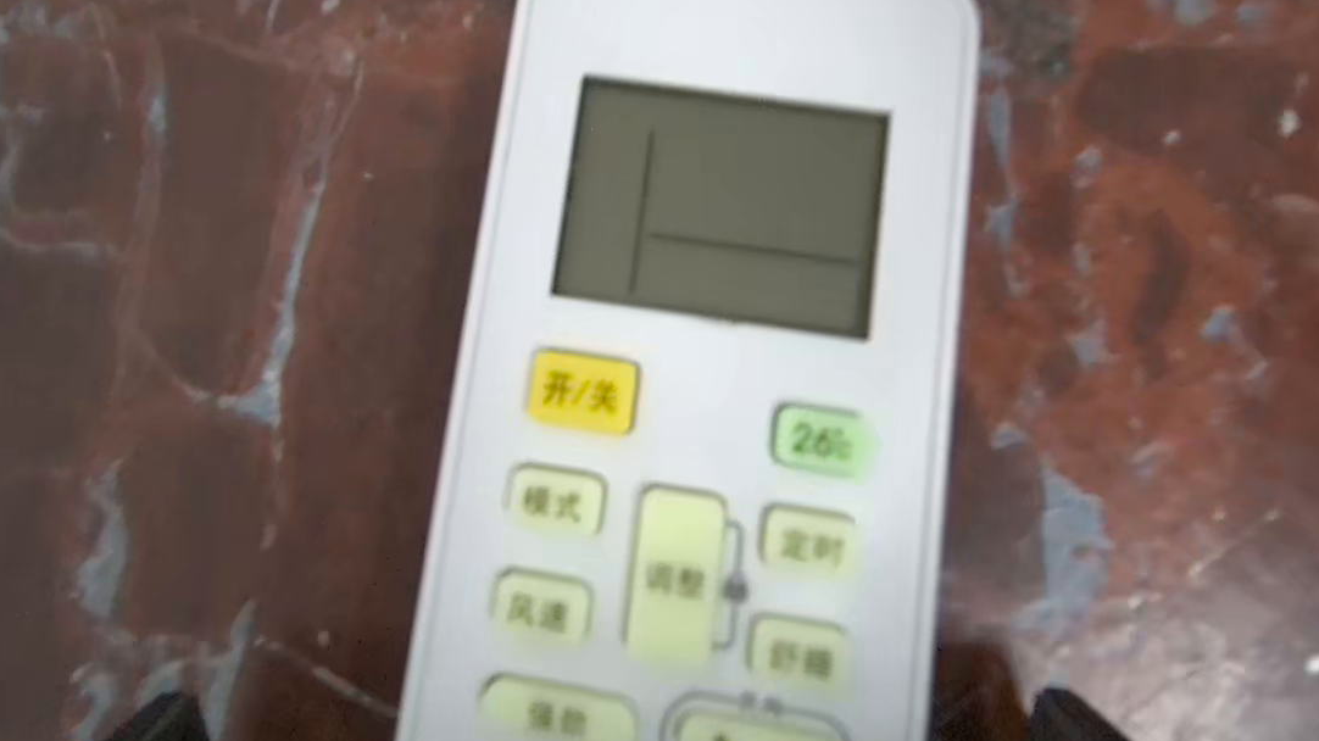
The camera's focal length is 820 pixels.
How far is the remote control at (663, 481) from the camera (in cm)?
9.1
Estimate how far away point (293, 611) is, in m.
0.106
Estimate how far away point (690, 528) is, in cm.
9.0
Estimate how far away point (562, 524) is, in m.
0.092
